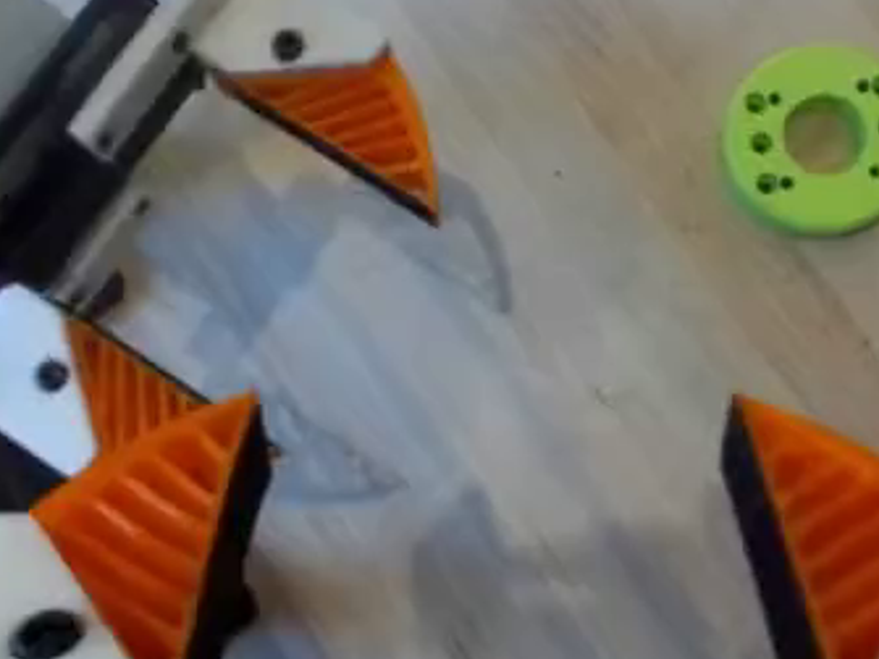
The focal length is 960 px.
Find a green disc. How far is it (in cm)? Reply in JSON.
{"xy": [817, 77], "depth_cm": 44.3}
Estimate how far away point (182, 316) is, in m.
0.488
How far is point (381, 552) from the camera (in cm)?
46.8
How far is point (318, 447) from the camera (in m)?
0.475
